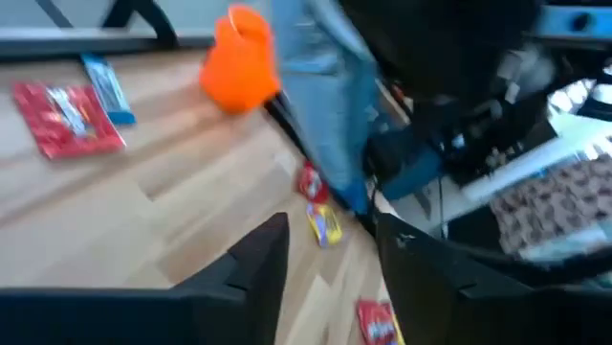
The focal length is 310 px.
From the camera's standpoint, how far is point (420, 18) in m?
0.098

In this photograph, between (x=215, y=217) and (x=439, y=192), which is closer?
(x=215, y=217)

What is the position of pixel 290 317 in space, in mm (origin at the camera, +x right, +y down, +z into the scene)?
(-22, 179, 388)

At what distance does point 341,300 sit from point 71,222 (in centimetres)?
36.6

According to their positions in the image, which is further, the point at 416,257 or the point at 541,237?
the point at 541,237

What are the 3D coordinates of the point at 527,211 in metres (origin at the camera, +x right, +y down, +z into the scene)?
(2.144, 0.354, 2.999)

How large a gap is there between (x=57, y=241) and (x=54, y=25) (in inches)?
65.28

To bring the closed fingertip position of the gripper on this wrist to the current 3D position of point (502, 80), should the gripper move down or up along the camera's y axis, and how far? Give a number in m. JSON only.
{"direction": "up", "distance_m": 0.053}

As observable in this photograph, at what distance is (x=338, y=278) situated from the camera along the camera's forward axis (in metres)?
0.500

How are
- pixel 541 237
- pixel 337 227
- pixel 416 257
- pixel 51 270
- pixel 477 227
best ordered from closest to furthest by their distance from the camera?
pixel 416 257 < pixel 51 270 < pixel 337 227 < pixel 541 237 < pixel 477 227

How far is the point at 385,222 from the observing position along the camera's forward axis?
0.325 ft

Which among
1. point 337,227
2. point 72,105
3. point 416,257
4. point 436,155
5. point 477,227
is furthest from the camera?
point 477,227

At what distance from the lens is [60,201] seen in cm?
27.3

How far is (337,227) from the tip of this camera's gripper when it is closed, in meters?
0.468

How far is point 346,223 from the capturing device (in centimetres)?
60.7

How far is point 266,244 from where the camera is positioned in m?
0.078

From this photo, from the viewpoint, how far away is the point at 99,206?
0.968ft

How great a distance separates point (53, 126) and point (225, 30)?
257 millimetres

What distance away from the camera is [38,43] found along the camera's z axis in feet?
1.053

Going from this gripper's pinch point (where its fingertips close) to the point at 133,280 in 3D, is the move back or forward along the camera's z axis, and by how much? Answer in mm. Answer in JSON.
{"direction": "forward", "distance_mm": 173}

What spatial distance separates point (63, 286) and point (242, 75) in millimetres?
342

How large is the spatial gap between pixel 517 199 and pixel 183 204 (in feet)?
11.935

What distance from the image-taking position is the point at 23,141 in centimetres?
27.6

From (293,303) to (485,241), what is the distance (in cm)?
332.2

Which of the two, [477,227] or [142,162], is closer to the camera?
[142,162]

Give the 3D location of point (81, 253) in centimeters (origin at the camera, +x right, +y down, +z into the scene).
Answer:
(-19.5, 6.7, 26.4)

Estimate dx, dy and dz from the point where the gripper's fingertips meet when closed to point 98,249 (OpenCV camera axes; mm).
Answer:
(-198, 48, 166)
